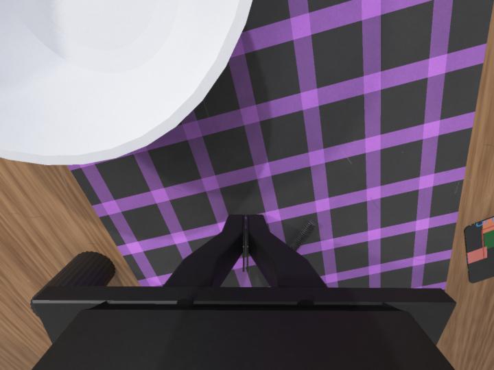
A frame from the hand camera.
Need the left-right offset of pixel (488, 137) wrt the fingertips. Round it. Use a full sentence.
In the left-right direction, pixel (488, 137) is displaced from the claw by 0.13 meters right.

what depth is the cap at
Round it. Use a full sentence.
From the viewpoint of this photo, the cap is 0.12 meters away.

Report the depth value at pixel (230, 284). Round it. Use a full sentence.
The depth of pixel (230, 284) is 0.14 meters.

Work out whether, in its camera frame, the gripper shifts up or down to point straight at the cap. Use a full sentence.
For the jaws to point directly at the cap, the camera frame direction is down.

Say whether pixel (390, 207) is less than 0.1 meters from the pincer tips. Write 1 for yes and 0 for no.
1

